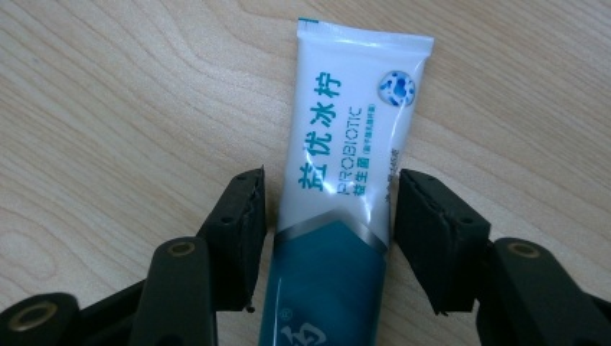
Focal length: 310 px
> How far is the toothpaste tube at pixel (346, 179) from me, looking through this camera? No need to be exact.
4 in.
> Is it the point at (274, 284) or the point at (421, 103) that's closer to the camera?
The point at (274, 284).
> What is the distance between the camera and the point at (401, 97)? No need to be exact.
4 in.
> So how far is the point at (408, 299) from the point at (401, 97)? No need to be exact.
3 in.
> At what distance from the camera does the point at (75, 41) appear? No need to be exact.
5 in.
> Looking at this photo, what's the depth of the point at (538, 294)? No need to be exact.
2 in.
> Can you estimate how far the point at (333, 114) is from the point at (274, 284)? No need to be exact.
2 in.
